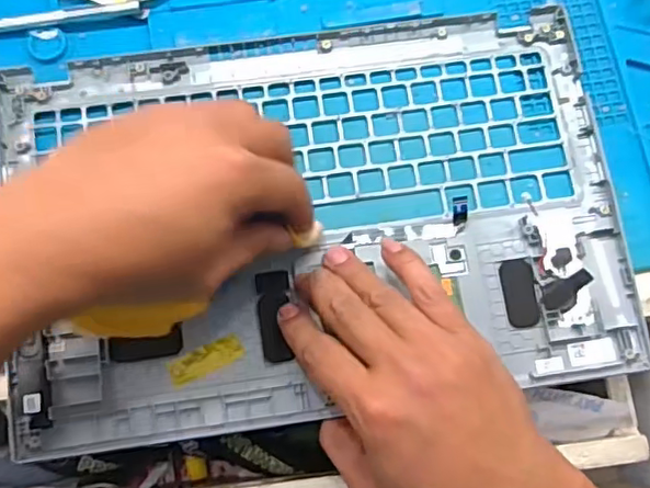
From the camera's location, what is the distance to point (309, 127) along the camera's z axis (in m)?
0.41

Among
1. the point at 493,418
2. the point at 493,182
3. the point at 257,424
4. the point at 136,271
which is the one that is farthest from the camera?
the point at 493,182

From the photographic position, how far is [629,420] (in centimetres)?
38.9

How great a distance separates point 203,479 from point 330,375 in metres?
0.19

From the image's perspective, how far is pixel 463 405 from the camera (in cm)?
29.0

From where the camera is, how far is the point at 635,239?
15.22 inches

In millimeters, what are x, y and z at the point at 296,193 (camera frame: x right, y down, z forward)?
(-14, -24, 311)

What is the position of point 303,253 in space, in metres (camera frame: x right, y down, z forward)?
(-0.013, 0.006, 0.381)

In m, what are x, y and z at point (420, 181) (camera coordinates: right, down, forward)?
(0.059, -0.038, 0.396)

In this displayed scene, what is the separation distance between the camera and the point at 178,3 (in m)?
0.42

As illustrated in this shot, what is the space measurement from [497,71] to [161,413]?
29.6 centimetres

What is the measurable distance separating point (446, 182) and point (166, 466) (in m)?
0.27

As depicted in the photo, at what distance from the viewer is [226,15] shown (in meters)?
0.42

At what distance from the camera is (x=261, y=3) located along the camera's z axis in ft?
1.40

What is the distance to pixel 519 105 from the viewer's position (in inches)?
16.22

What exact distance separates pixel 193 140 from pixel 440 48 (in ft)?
0.71

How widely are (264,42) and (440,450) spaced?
0.893ft

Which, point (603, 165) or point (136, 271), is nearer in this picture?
point (136, 271)

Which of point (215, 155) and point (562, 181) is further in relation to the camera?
point (562, 181)

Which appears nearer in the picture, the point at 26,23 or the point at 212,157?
the point at 212,157

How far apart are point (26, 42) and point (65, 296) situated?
242mm

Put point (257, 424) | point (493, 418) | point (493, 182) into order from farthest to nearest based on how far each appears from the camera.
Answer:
point (493, 182), point (257, 424), point (493, 418)

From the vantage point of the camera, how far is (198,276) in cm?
28.3
